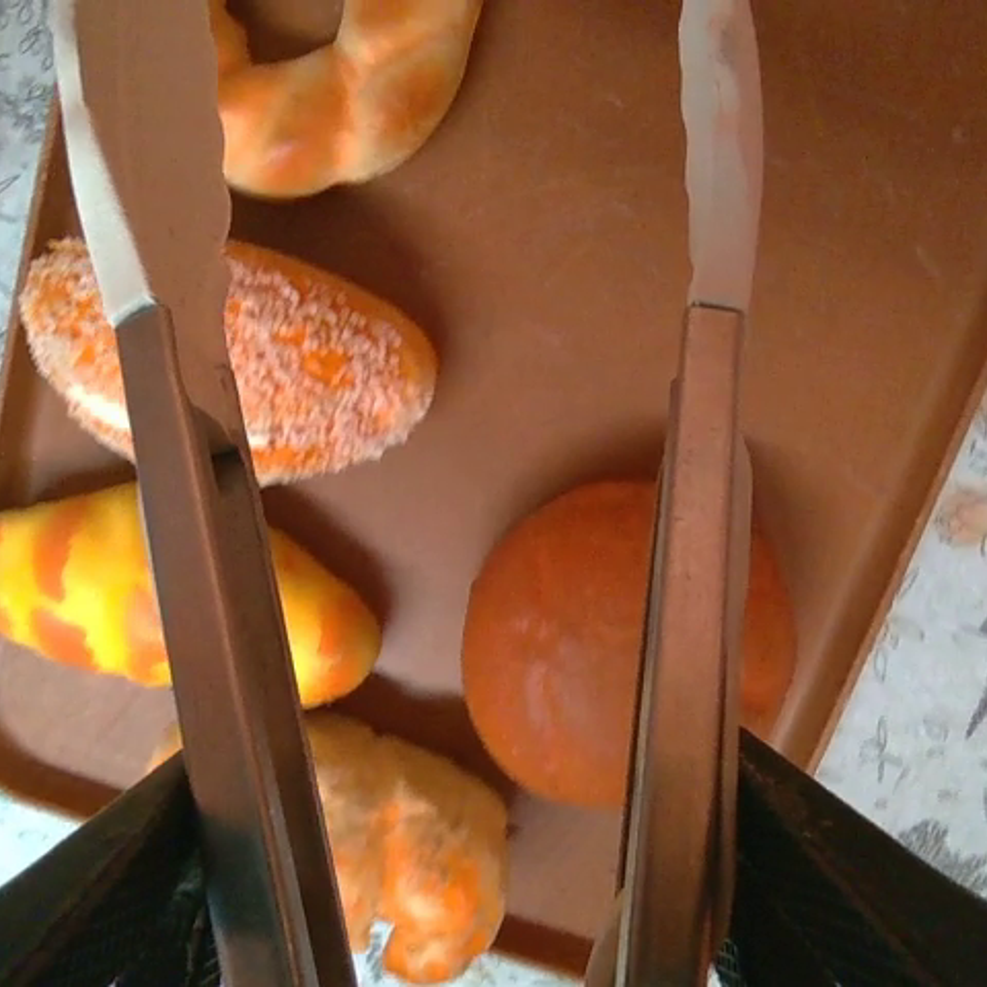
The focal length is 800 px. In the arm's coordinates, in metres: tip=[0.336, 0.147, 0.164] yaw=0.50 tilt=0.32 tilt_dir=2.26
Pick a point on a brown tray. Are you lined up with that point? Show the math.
Brown tray: pixel (930, 124)
Spot straight below the gripper: (492, 547)
Gap right in the image ~ 0.120 m
Gap up in the image ~ 0.112 m
Image right, in the arm's axes = (cos(yaw), sin(yaw)) = (cos(0.50), sin(0.50)) = (0.878, 0.479)
Image up, in the arm's axes = (-sin(yaw), cos(yaw)) = (-0.479, 0.878)
Move = gap right * image right + gap up * image up = 0.120 * (0.878, 0.479) + 0.112 * (-0.479, 0.878) = (0.052, 0.156) m
New position = tip + move = (0.336, 0.147) + (0.052, 0.156) = (0.388, 0.303) m
Length of the move = sqrt(0.052**2 + 0.156**2) = 0.164 m
Lined up (within 0.02 m)? 0.164 >= 0.02, so no
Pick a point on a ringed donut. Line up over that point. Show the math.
Ringed donut: pixel (336, 114)
Spot straight below the gripper: (492, 547)
Gap right in the image ~ -0.038 m
Gap up in the image ~ 0.113 m
Image right, in the arm's axes = (cos(yaw), sin(yaw)) = (cos(0.50), sin(0.50)) = (0.878, 0.479)
Image up, in the arm's axes = (-sin(yaw), cos(yaw)) = (-0.479, 0.878)
Move = gap right * image right + gap up * image up = -0.038 * (0.878, 0.479) + 0.113 * (-0.479, 0.878) = (-0.087, 0.081) m
New position = tip + move = (0.336, 0.147) + (-0.087, 0.081) = (0.249, 0.228) m
Length of the move = sqrt((-0.087)**2 + 0.081**2) = 0.119 m
Lined up already (within 0.02 m)? 0.119 >= 0.02, so no
